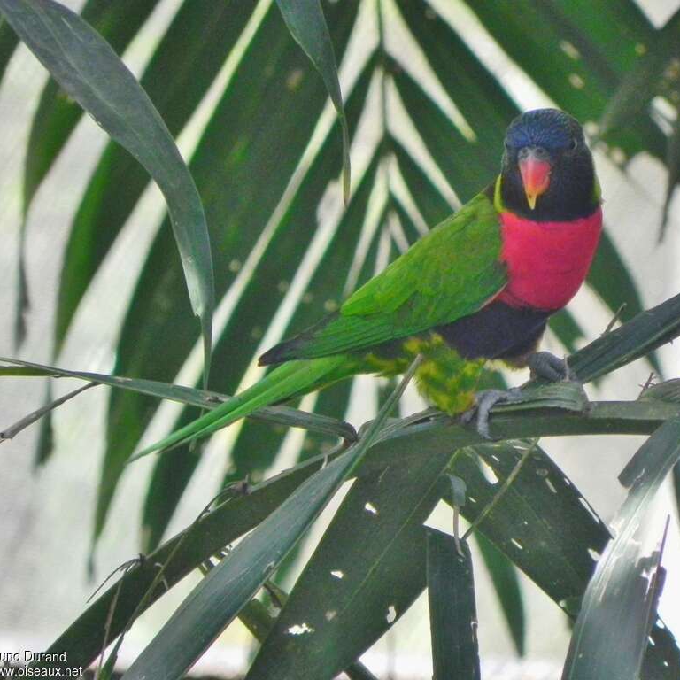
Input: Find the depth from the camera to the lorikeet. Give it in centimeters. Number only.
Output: 61.9
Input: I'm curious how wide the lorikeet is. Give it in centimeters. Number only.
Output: 8.3
